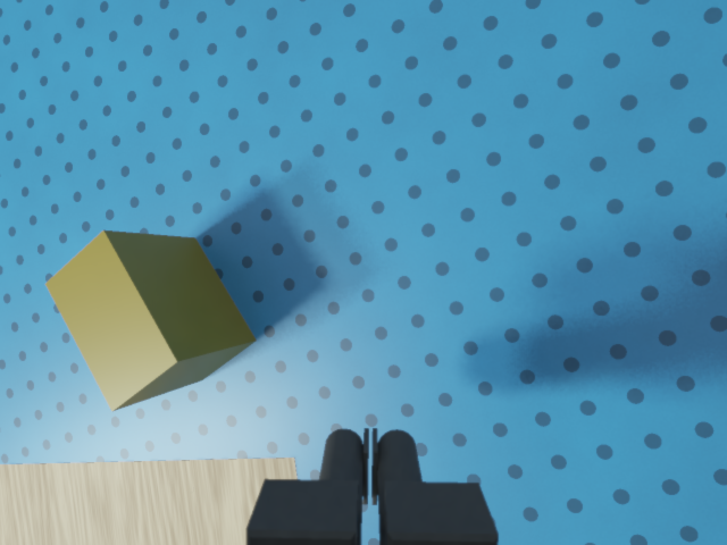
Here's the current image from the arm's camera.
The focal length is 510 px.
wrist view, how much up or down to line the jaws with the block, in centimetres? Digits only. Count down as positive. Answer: -3.9
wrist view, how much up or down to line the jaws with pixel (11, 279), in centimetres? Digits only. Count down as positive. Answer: -3.6
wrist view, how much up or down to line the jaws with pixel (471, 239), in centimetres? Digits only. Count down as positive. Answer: -6.4
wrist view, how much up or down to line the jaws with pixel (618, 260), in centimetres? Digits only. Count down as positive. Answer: -5.8
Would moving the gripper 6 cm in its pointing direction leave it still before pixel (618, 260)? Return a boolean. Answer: False
